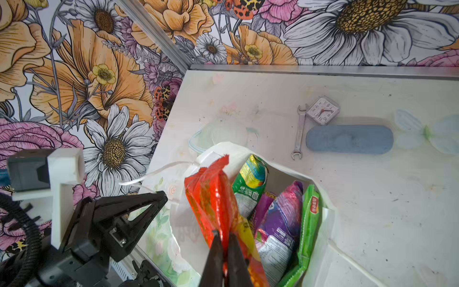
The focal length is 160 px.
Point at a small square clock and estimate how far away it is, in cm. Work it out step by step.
Position in the image: (324, 109)
Edge pixels: (315, 102), (331, 119)
Size in pixels = √((331 - 315)² + (119 - 102)²) = 23 px
Physical size ≈ 5.7 cm
Distance = focal length · physical size / size in pixels = 160 · 5.7 / 23 = 39.7 cm
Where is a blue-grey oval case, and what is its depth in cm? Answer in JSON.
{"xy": [359, 139], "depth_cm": 34.9}
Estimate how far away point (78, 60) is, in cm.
46.7
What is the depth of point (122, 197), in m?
0.208
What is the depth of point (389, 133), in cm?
33.4
